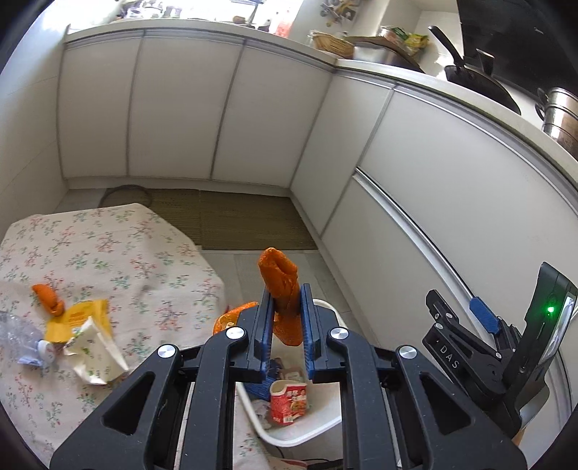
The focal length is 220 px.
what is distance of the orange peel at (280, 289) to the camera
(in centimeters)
10.1 cm

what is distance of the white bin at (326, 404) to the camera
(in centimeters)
39.0 cm

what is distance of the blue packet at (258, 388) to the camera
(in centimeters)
41.2 cm

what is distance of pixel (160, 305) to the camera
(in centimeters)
29.8 cm

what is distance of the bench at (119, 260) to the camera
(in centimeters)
32.1 cm

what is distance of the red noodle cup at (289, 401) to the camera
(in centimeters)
38.4 cm

